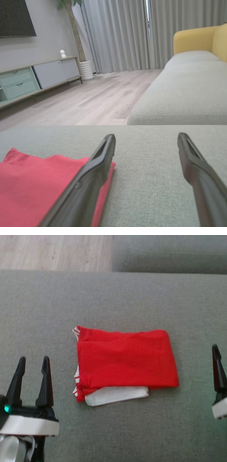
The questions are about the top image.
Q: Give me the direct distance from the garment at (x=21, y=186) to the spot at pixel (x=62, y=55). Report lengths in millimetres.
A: 3178 millimetres
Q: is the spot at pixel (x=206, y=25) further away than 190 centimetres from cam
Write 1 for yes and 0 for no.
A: 1
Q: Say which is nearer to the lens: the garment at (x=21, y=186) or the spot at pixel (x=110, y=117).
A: The garment at (x=21, y=186)
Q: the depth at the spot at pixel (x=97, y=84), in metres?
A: 2.905 metres
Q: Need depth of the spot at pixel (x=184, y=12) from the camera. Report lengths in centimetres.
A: 290.3 centimetres
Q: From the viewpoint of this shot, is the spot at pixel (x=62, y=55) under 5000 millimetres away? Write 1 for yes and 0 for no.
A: 1
